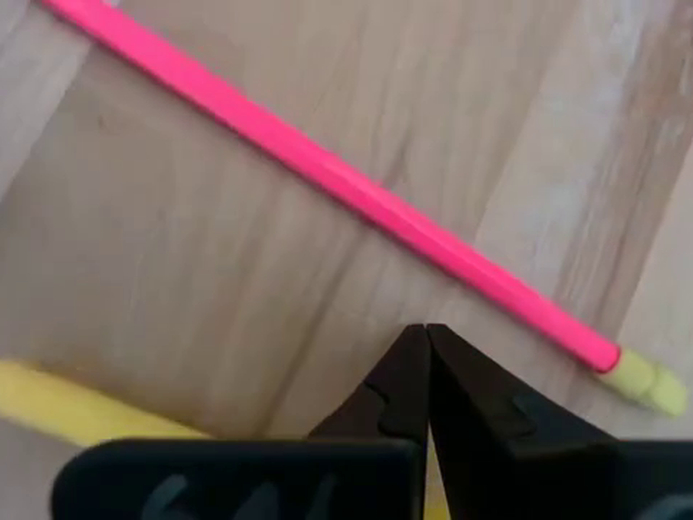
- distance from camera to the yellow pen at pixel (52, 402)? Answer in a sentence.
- I'd say 85 mm.
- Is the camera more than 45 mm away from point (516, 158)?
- Yes
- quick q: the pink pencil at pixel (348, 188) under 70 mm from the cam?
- No
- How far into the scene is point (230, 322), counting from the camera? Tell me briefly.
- Looks like 96 mm.
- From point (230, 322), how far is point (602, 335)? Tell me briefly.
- Just about 84 mm.
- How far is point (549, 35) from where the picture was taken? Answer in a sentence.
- It's roughly 104 mm from the lens.
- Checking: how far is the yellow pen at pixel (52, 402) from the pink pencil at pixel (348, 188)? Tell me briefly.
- Around 66 mm.
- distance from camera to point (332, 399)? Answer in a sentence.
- It's 99 mm away.
